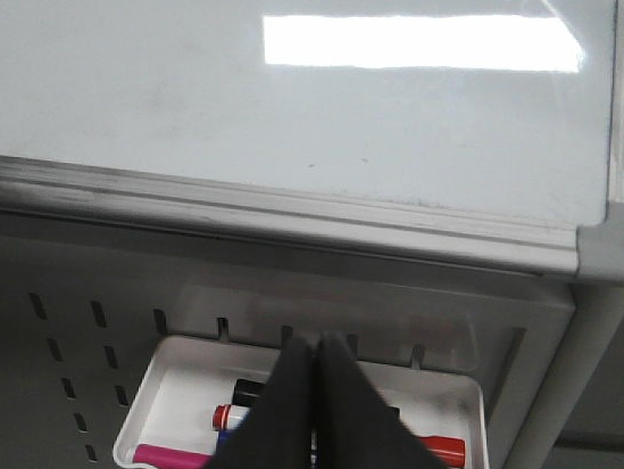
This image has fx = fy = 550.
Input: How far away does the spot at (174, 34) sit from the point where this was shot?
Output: 24.0 cm
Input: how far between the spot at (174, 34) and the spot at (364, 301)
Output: 16.1 cm
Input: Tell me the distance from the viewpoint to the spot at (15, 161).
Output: 23.3 cm
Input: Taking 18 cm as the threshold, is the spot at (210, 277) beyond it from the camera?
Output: yes
